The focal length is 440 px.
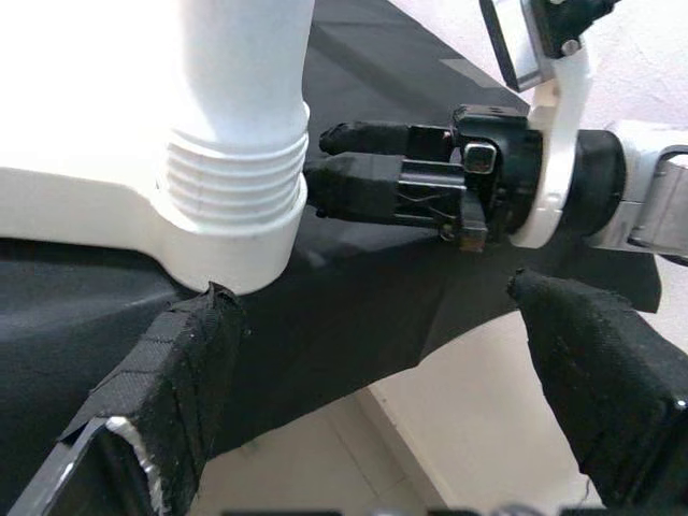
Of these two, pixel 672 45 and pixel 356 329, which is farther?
pixel 672 45

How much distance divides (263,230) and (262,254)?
1.1cm

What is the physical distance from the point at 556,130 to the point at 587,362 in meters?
0.107

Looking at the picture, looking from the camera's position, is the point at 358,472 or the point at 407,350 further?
the point at 358,472

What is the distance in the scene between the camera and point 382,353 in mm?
222

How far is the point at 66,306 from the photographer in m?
0.128

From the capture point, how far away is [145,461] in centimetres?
6.2

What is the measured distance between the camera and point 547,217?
165mm

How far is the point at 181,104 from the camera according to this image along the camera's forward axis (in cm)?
11.2

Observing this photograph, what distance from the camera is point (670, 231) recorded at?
0.164m

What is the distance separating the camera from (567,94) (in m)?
0.149

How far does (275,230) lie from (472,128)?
0.084m

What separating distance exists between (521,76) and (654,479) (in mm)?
139

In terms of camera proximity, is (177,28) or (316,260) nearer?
(177,28)

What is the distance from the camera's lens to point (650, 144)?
16.0cm

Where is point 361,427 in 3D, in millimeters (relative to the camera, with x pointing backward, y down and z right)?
(-857, 338, 28)

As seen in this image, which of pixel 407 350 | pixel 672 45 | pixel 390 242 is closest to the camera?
pixel 390 242

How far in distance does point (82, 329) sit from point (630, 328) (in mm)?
137

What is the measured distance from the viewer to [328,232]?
0.177 metres

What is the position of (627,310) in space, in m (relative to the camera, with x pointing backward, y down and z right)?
(-0.079, 0.010, 0.051)

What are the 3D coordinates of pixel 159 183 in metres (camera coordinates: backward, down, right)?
(-0.132, -0.022, -0.057)

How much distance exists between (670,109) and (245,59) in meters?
0.367

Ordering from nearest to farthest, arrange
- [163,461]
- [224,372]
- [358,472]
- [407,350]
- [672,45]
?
1. [163,461]
2. [224,372]
3. [407,350]
4. [672,45]
5. [358,472]
